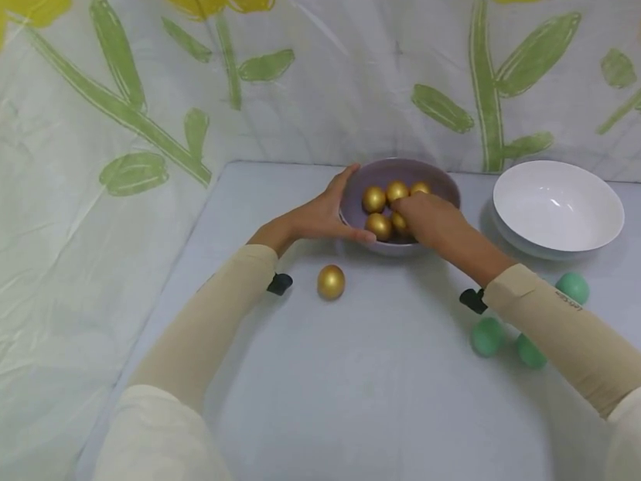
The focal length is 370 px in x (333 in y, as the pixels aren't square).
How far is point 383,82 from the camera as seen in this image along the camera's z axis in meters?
0.545

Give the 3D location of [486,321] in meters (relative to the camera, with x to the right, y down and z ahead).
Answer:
(0.232, 0.128, 0.482)

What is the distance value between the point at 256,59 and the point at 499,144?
1.381 feet

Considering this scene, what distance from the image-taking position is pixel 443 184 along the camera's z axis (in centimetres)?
60.1

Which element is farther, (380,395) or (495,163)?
(495,163)

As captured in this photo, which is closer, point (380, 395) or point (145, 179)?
point (380, 395)

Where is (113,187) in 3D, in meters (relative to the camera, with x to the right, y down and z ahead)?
(-0.259, -0.076, 0.529)

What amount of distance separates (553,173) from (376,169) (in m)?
0.299

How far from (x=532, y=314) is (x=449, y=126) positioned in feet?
1.243

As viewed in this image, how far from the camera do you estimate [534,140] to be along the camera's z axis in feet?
1.849

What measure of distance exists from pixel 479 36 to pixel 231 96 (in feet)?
1.261

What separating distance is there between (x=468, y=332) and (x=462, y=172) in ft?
1.158

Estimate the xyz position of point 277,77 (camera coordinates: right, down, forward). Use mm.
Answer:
(-64, -277, 577)

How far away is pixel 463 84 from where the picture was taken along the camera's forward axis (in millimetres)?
510

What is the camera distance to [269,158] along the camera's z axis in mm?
751

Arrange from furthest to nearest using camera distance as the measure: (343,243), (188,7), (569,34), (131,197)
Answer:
(343,243)
(131,197)
(188,7)
(569,34)

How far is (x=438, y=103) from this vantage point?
0.553m

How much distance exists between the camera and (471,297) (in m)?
0.475

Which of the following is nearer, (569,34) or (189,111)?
(569,34)

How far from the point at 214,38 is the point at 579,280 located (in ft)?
2.134

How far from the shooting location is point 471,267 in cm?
42.5

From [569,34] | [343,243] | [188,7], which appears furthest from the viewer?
[343,243]

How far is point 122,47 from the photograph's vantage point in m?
0.521
